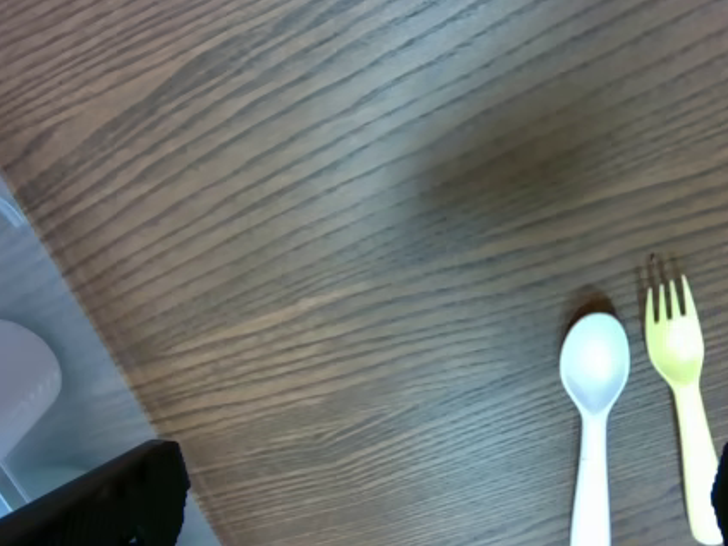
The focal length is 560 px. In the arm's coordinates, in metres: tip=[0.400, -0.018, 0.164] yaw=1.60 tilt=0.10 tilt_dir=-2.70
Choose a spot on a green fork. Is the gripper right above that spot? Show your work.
Green fork: at (673, 330)
Going straight down, the gripper lands at: (458, 222)
Offset right in the picture ≈ 0.101 m
Offset up in the picture ≈ -0.048 m
Picture right, in the arm's axes = (cos(yaw), sin(yaw)) = (cos(1.60), sin(1.60)) = (-0.029, 1.000)
Picture up, in the arm's axes = (-sin(yaw), cos(yaw)) = (-1.000, -0.029)
Move = offset right · picture right + offset up · picture up = 0.101 · (-0.029, 1.000) + (-0.048) · (-1.000, -0.029) = (0.045, 0.102) m
New position = tip + move = (0.400, -0.018) + (0.045, 0.102) = (0.445, 0.084) m
Distance to move = √(0.045² + 0.102²) = 0.111 m
Lined up (within 0.02 m)? 0.111 ≥ 0.02, so no
